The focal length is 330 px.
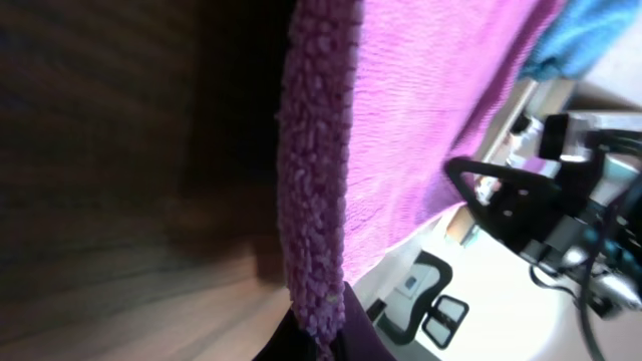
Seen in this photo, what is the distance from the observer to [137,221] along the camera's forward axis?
0.059 m

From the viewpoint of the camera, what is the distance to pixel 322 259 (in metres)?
0.070

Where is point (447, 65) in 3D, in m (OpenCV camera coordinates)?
(0.061, -0.057, 0.159)

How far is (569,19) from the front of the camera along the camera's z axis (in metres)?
0.264

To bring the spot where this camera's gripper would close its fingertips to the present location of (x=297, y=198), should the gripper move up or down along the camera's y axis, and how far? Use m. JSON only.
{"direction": "up", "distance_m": 0.030}

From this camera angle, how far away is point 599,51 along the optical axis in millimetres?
300

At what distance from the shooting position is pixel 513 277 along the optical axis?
1.717 meters

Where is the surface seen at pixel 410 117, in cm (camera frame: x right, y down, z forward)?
(4.1, -3.0, 15.5)

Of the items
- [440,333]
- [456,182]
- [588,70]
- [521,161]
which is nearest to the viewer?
[456,182]

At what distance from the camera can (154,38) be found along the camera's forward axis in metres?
0.045

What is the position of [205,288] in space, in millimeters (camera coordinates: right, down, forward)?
(-33, 30, 91)

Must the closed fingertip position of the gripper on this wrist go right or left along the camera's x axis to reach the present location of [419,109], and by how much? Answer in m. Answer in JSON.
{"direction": "right", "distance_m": 0.048}

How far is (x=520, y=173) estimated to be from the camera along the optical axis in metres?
0.263

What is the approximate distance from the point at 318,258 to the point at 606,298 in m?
0.314

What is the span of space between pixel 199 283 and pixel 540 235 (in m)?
0.256

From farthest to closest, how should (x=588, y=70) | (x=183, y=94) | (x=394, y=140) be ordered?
(x=588, y=70)
(x=394, y=140)
(x=183, y=94)

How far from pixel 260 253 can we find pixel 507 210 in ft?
0.774

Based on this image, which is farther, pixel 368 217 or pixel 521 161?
pixel 521 161

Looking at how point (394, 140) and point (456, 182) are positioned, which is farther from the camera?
point (456, 182)

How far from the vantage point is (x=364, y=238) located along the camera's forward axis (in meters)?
0.186

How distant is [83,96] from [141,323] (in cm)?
5.8

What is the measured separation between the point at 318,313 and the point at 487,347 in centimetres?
211.9

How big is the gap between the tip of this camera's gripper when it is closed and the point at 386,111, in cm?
7.5

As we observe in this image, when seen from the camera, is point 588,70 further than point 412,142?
Yes

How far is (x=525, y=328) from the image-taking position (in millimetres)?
1703

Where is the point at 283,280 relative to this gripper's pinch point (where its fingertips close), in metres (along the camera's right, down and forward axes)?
(-0.017, 0.009, 0.045)

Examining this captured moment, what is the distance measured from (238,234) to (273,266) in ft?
0.123
